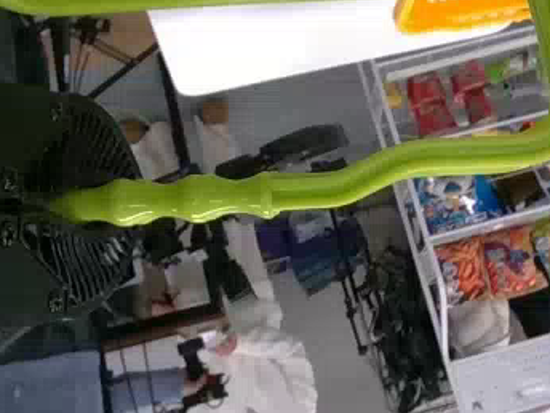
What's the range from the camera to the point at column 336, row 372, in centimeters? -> 411.3
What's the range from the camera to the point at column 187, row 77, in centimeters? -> 103.1
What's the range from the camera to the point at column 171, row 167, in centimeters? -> 255.1
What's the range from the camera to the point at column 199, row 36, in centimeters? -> 92.8
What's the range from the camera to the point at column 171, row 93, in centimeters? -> 217.7
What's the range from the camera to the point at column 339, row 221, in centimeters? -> 387.6
